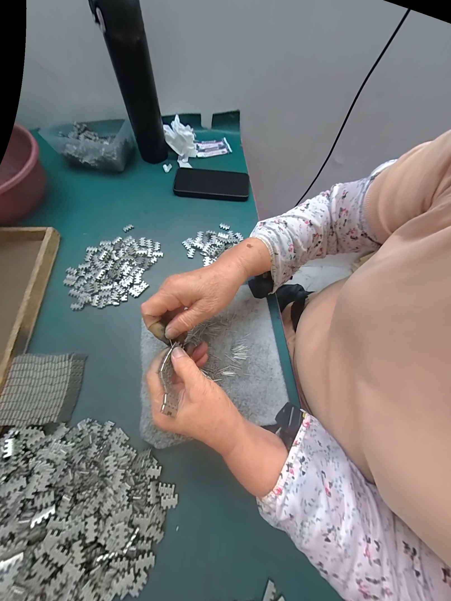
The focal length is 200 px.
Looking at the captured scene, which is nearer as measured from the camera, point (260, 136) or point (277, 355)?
point (277, 355)

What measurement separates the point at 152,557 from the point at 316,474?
8.23 inches

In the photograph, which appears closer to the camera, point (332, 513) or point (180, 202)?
point (332, 513)

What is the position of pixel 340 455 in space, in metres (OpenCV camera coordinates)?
(0.134, 0.180, 0.233)

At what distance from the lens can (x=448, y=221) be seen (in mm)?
149

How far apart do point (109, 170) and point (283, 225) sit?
436 millimetres

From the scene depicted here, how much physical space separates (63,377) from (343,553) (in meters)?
0.364

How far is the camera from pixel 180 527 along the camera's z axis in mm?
235

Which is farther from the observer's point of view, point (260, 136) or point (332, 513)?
point (260, 136)

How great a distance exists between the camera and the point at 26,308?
0.309 meters

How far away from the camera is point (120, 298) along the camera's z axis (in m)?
0.338

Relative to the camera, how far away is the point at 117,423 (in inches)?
10.76

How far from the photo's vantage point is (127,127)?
45.0cm

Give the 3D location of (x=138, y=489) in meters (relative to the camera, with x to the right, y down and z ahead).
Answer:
(-0.104, 0.225, 0.238)

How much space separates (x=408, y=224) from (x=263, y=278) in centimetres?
17.2

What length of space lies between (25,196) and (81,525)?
0.502 metres

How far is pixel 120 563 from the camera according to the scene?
21.9 cm

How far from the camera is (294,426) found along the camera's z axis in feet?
0.760

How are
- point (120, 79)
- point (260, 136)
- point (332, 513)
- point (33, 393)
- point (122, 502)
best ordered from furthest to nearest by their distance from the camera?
point (260, 136), point (120, 79), point (33, 393), point (122, 502), point (332, 513)

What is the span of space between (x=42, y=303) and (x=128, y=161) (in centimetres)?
38.0

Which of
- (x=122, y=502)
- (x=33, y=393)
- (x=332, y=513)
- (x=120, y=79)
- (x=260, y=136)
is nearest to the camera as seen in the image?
(x=332, y=513)

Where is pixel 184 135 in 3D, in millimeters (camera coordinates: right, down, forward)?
(-93, -370, 448)

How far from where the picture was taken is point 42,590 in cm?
19.7
